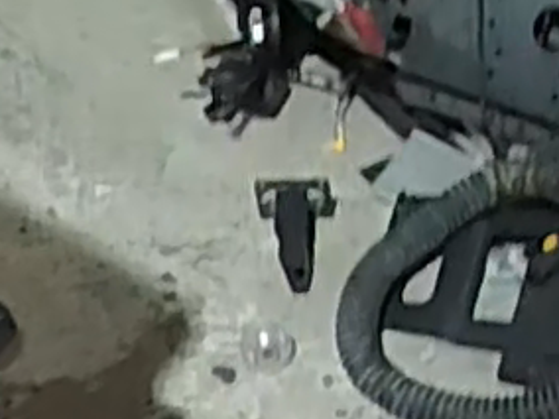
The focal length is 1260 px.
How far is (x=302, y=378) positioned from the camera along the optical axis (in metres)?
1.048

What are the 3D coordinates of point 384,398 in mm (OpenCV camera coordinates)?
(85, 152, 1011)

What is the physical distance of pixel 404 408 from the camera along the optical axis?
100.9 cm

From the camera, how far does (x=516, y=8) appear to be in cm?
109.0

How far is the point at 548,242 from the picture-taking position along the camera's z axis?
1.027m

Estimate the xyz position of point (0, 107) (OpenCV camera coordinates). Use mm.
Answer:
(-282, -103, 1285)

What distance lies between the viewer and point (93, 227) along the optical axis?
3.850ft

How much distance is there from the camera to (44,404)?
3.456 feet

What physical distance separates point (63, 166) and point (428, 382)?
42.7 centimetres

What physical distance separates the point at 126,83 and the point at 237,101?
14.8 cm

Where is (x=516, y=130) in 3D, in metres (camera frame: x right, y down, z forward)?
(0.209, -0.069, 1.110)

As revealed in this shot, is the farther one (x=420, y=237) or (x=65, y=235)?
(x=65, y=235)

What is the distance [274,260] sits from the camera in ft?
3.650

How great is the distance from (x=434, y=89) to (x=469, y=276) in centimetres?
18.4

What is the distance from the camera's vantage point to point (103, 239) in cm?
116.1

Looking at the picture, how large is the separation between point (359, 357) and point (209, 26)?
1.580ft

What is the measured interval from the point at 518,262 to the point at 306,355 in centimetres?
19.3

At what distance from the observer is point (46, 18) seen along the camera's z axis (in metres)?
1.363

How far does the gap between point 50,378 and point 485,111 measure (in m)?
0.444
